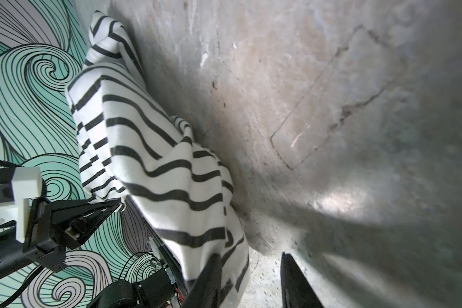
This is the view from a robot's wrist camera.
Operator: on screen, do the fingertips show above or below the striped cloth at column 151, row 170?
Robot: Below.
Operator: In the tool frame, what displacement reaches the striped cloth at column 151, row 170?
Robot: Left by 5.7 cm, then up by 3.4 cm, then forward by 3.2 cm.
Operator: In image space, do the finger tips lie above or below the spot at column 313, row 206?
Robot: Below.
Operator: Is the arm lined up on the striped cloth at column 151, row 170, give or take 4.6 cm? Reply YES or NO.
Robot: NO.
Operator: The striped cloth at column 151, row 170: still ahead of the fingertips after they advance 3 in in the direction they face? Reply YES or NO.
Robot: NO.
